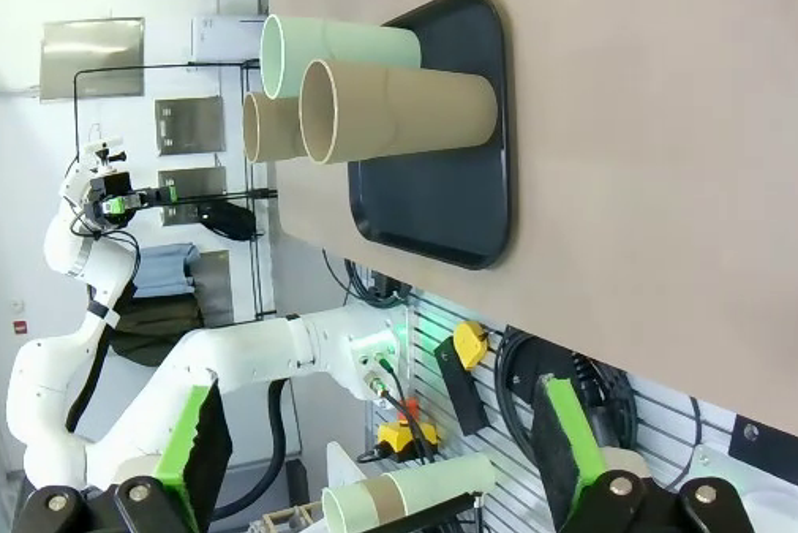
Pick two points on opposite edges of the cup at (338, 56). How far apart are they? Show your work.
Physical size ≈ 17.2 cm
Opposite edges: (261, 56), (421, 56)
Apparent size = 421 - 261 = 160 px
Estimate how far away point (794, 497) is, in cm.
35.8
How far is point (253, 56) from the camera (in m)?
4.123
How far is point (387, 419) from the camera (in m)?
1.085
